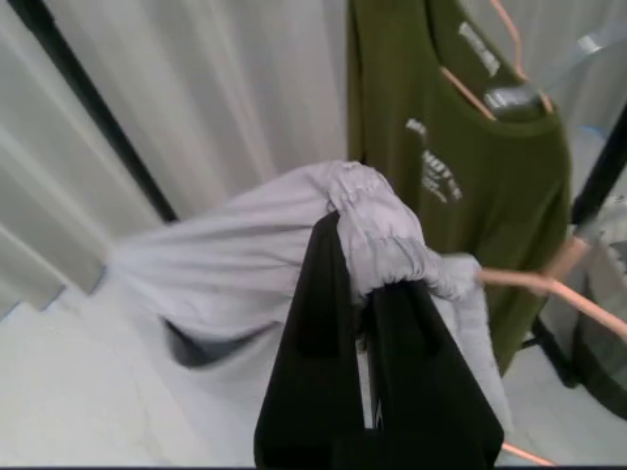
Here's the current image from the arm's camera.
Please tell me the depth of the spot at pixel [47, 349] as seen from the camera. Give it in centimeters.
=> Estimated at 137.5 centimeters.
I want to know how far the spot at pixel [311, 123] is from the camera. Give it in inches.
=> Close to 47.5 inches.
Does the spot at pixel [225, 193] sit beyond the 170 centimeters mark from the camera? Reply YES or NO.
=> NO
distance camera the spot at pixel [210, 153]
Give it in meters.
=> I'd estimate 1.209 meters.
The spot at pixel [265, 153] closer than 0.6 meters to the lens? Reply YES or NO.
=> NO
